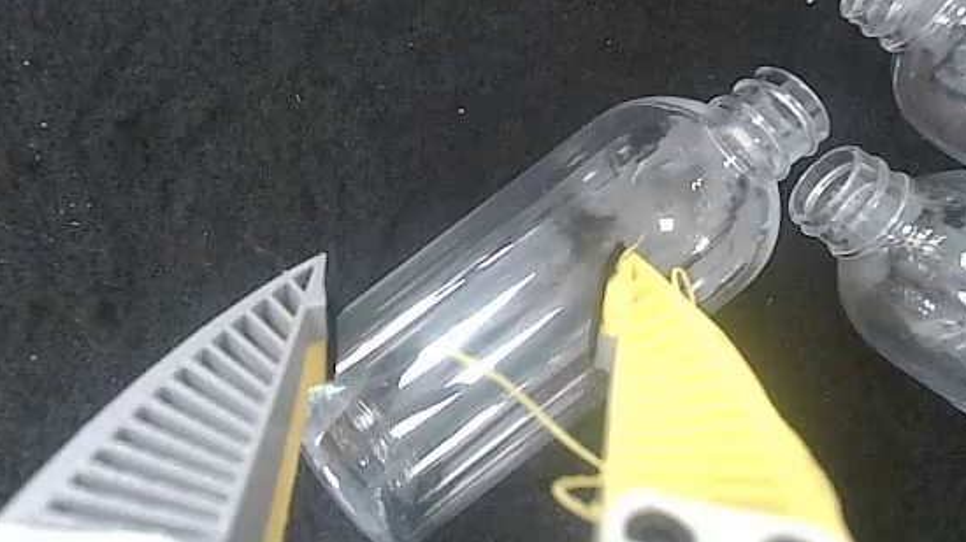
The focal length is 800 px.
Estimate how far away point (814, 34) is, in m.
0.177
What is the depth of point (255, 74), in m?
0.170
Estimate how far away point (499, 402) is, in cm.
14.1
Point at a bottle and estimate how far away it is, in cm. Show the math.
Location: (673, 178)
Opposite edges: (317, 475), (811, 92)
Span in the image = sqrt((811 - 317)^2 + (475 - 92)^2) = 625 px
Actual span ≈ 11.4 cm
Distance from the camera = focal length * actual span / span in the image = 800 * 11.4 / 625 = 14.6 cm
